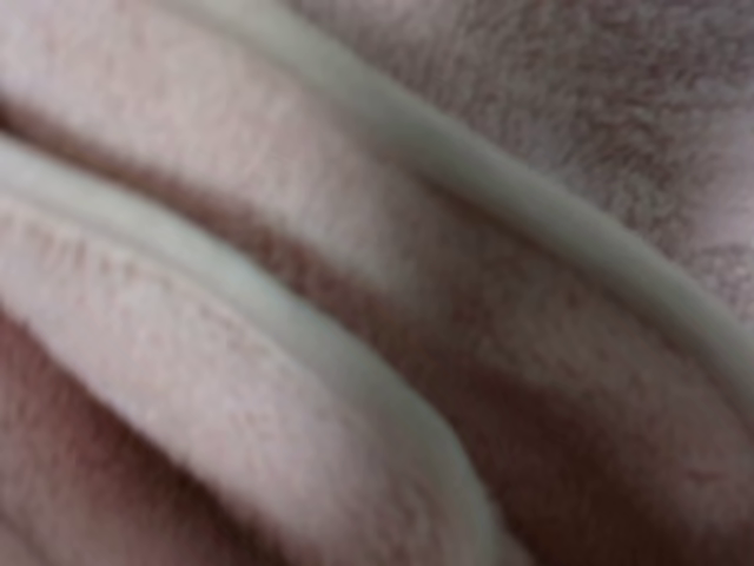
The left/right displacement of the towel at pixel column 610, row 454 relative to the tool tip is 0.03 m to the right.
